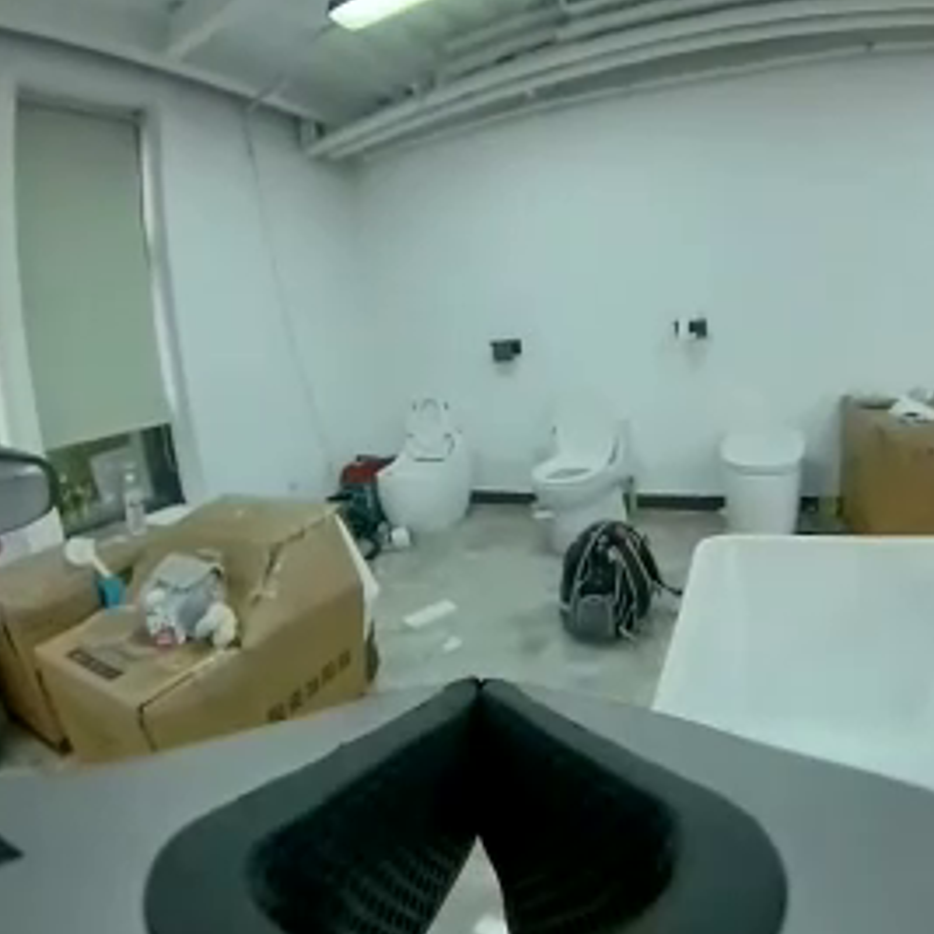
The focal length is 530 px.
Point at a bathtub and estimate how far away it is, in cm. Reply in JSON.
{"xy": [914, 662], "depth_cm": 99.7}
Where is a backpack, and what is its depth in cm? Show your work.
Position in the image: (610, 575)
Edges: (563, 620), (648, 547)
Span in the image = √((648 − 563)² + (620 − 547)²) = 112 px
Actual span ≈ 40.7 cm
Depth = focal length × actual span / span in the image = 530 × 40.7 / 112 = 192.6 cm
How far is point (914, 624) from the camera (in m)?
1.01
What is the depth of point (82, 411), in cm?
213.2
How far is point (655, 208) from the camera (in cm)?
280.7
